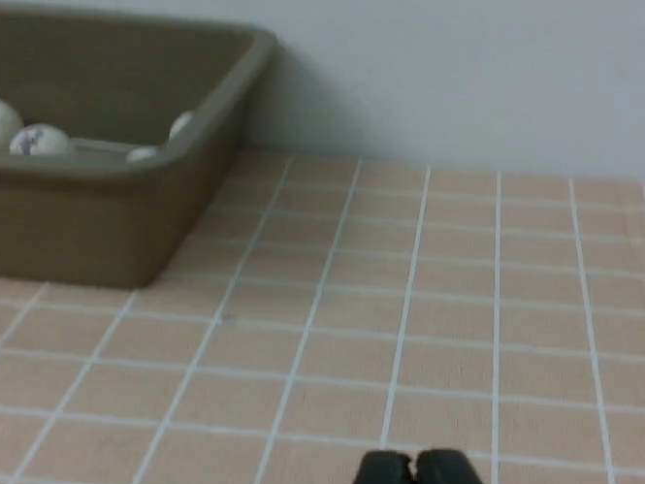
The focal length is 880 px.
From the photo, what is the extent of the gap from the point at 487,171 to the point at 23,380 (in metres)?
0.331

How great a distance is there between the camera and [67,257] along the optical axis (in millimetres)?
460

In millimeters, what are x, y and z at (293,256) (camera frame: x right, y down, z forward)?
(-16, 8, 503)

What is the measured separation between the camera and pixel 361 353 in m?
0.423

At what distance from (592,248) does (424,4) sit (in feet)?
0.612

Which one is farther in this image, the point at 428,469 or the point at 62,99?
the point at 62,99

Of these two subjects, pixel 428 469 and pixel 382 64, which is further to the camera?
pixel 382 64

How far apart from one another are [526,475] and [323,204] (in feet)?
0.830

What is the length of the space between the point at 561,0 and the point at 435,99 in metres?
0.101

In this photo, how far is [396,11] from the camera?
0.565 metres

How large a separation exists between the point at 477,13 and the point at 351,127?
0.116 meters

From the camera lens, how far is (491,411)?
0.385 metres

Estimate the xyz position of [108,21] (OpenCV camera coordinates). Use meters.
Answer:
(-0.137, -0.142, 0.590)

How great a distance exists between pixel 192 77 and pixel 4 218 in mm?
190

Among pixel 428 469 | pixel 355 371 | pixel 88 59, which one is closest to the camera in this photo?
pixel 428 469

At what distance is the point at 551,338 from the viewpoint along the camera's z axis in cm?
43.1

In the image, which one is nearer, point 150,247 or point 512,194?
point 150,247

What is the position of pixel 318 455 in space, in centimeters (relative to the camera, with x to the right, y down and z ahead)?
(-0.2, 8.9, 36.4)

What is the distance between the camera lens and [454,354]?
1.383ft

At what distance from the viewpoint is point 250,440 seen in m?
0.372

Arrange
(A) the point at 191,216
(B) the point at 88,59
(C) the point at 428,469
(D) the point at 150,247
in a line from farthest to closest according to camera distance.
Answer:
(B) the point at 88,59 > (A) the point at 191,216 > (D) the point at 150,247 > (C) the point at 428,469

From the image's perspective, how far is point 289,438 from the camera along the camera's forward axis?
0.373 metres

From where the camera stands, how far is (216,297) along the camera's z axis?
468 mm
